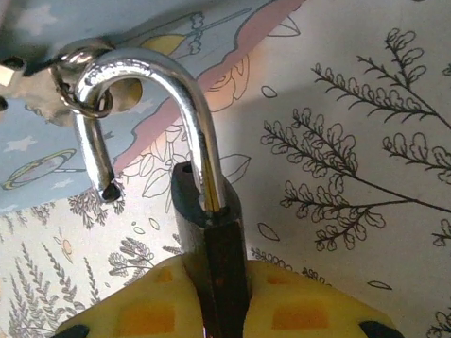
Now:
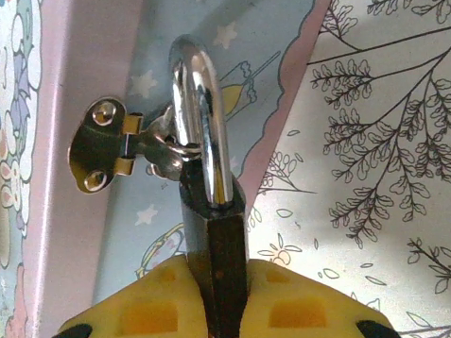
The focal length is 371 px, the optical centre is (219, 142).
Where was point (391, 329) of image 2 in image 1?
on the gripper
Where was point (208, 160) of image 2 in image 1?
moved
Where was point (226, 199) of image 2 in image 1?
moved
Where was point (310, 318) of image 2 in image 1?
on the gripper
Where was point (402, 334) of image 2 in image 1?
on the gripper
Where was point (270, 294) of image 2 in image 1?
on the gripper
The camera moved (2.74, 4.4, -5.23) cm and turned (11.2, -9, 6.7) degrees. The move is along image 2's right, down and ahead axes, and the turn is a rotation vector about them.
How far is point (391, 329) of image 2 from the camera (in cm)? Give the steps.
Same point in image 1: it moves with the camera, so can't triangulate
Estimated depth ~ 6.2 cm
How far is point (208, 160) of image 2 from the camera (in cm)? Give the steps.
Same point in image 1: it moved, so can't triangulate
Estimated depth ~ 7.5 cm
